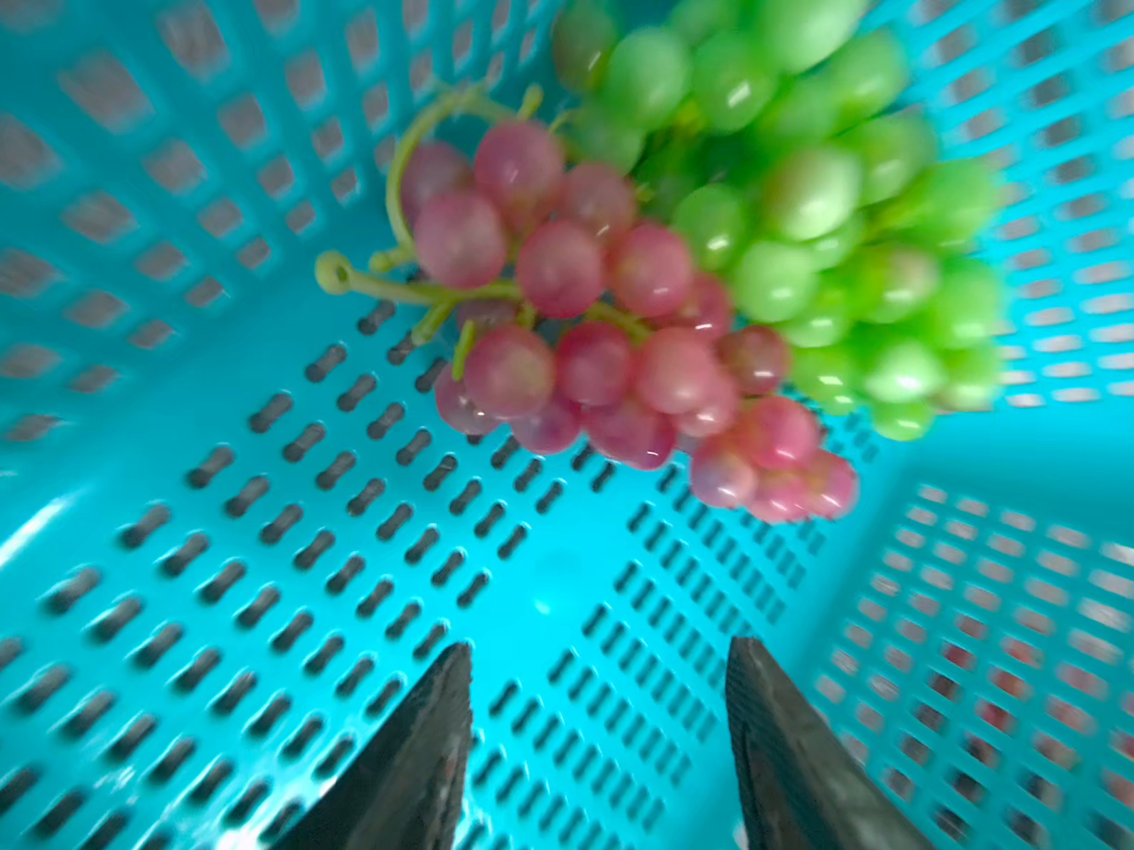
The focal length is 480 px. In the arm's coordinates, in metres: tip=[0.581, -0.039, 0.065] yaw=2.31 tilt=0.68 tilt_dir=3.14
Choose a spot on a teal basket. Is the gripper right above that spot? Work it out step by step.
Teal basket: at (217, 531)
Going straight down, the gripper lands at: (526, 602)
Error right in the picture ≈ -0.068 m
Error up in the picture ≈ 0.026 m
Picture right, in the arm's axes = (cos(yaw), sin(yaw)) = (cos(2.31), sin(2.31)) = (-0.674, 0.739)
Picture up, in the arm's axes = (-sin(yaw), cos(yaw)) = (-0.739, -0.674)
Move = error right · picture right + error up · picture up = -0.068 · (-0.674, 0.739) + 0.026 · (-0.739, -0.674) = (0.027, -0.068) m
New position = tip + move = (0.581, -0.039) + (0.027, -0.068) = (0.608, -0.107) m
Length of the move = √(0.027² + (-0.068)²) = 0.073 m
Lined up (within 0.02 m)? 0.073 ≥ 0.02, so no
